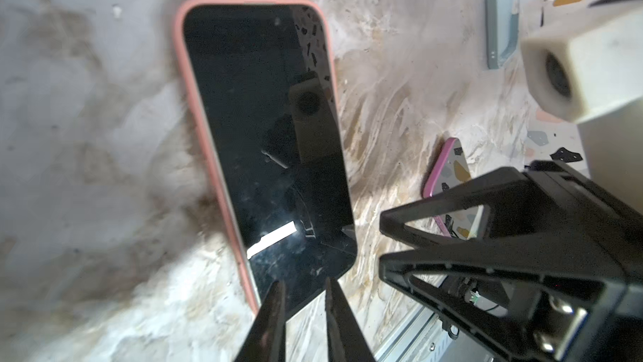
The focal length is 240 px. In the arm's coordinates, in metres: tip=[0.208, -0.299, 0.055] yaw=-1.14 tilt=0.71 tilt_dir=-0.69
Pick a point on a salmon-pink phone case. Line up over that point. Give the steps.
Salmon-pink phone case: at (197, 2)
Going straight down, the gripper lands at: (261, 256)
Gap right in the picture ≈ -0.022 m
Gap up in the picture ≈ 0.106 m
Picture right, in the arm's axes = (cos(yaw), sin(yaw)) = (cos(-1.14), sin(-1.14)) = (0.418, -0.909)
Picture up, in the arm's axes = (-sin(yaw), cos(yaw)) = (0.909, 0.418)
Move = gap right × picture right + gap up × picture up = -0.022 × (0.418, -0.909) + 0.106 × (0.909, 0.418) = (0.087, 0.064) m
Goal = tip + move = (0.208, -0.299) + (0.087, 0.064) = (0.295, -0.235) m
Distance to move = √(0.087² + 0.064²) = 0.108 m
Lined up already (within 0.02 m)? 0.108 ≥ 0.02, so no
